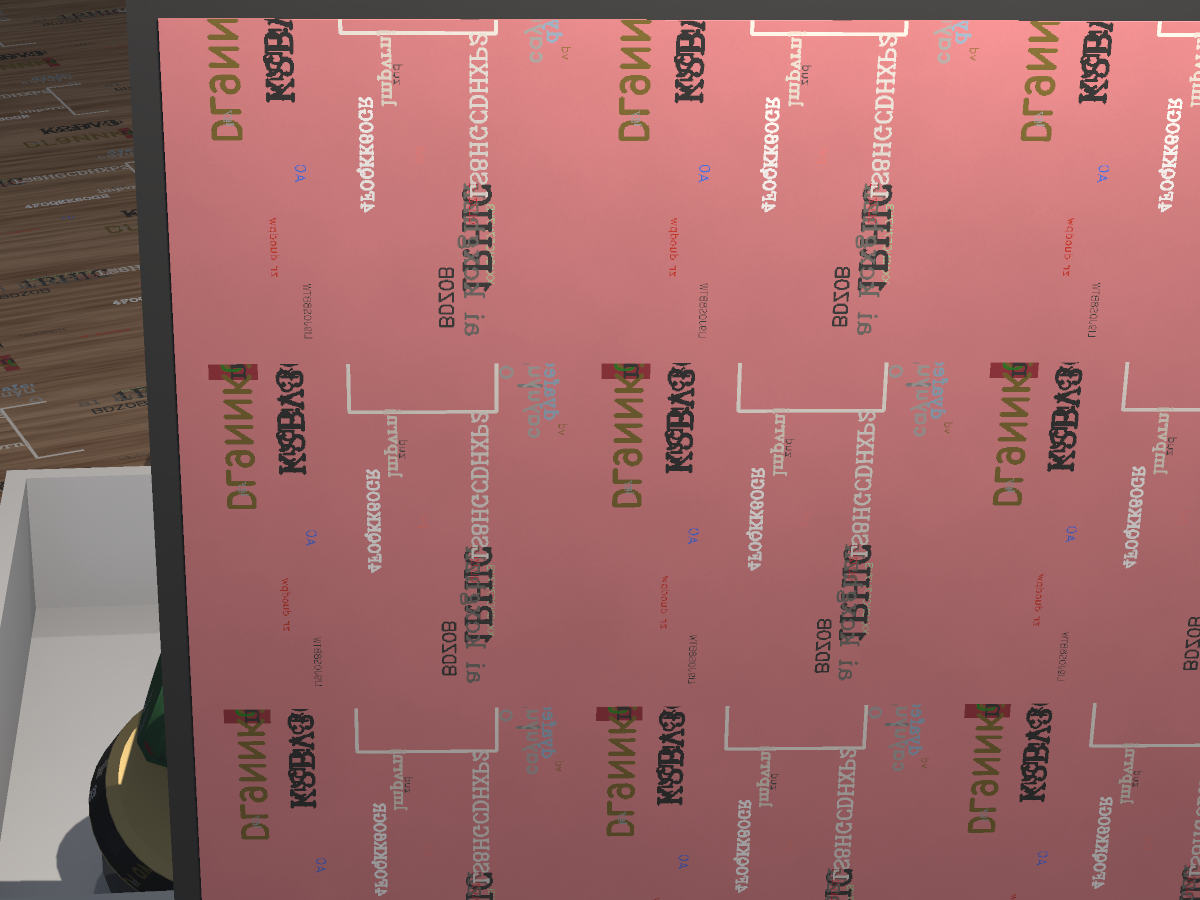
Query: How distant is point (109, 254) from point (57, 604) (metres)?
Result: ~0.52 m
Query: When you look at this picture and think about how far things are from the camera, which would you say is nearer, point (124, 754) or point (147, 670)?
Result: Point (124, 754) is nearer.
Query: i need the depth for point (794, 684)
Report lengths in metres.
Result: About 0.92 m.
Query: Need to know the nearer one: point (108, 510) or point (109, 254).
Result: That's point (108, 510).
